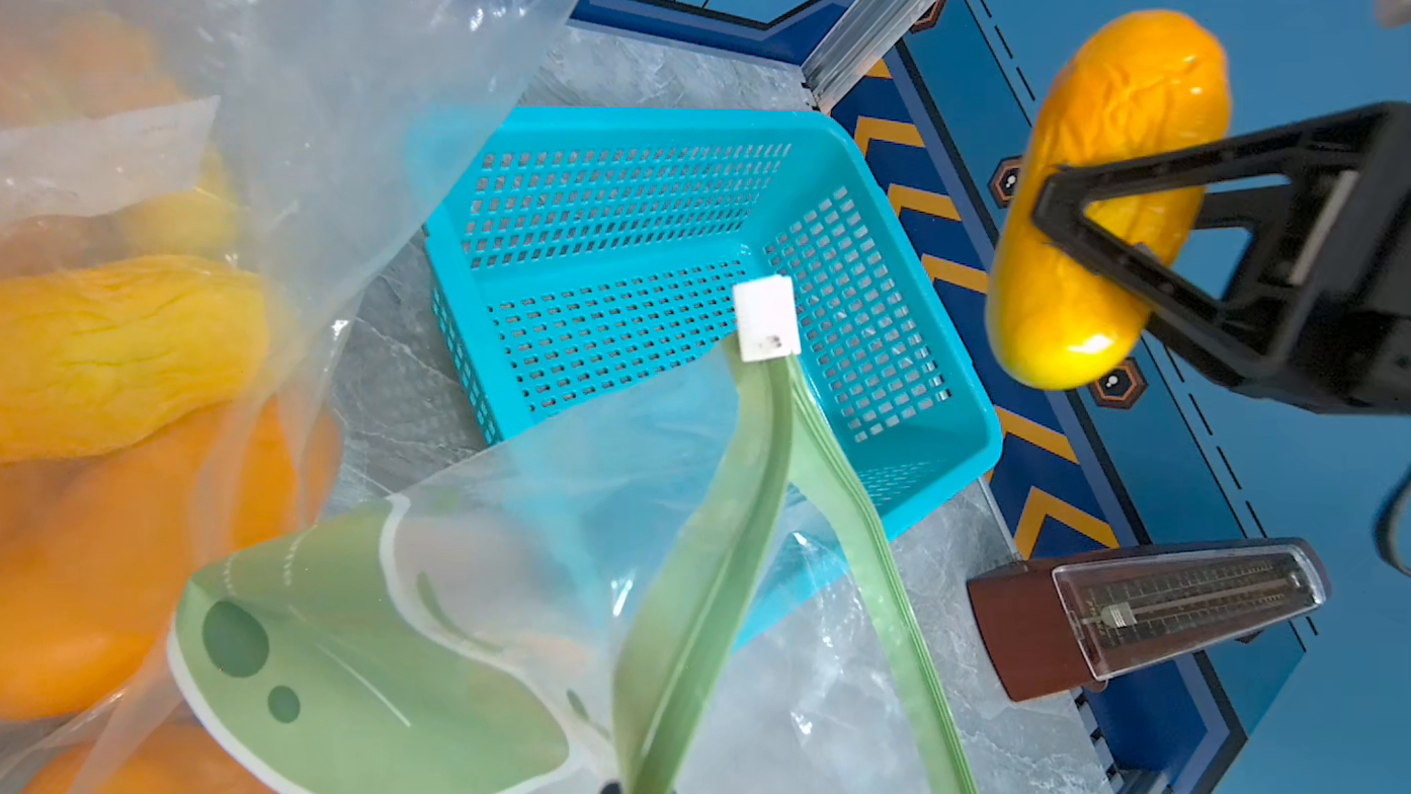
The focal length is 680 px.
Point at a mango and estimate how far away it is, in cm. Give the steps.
Pixel: (45, 365)
Edge pixels: (43, 276), (71, 457)
Apparent size = √((71 − 43)² + (457 − 276)²) = 183 px
Physical size ≈ 5.2 cm
Distance from the camera = focal length × physical size ÷ apparent size = 680 × 5.2 ÷ 183 = 19.3 cm
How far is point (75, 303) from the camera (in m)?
0.203
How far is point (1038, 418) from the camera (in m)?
0.660
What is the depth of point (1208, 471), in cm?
56.1
